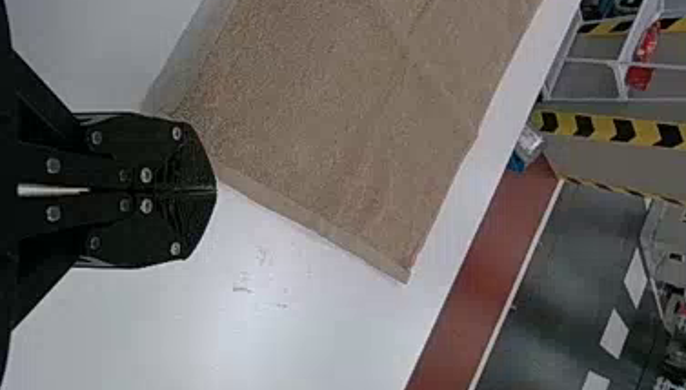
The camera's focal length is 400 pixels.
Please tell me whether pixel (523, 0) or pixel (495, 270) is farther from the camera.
pixel (495, 270)
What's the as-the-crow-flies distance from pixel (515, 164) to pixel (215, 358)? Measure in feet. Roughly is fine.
7 feet
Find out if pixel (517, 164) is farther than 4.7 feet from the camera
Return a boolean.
true
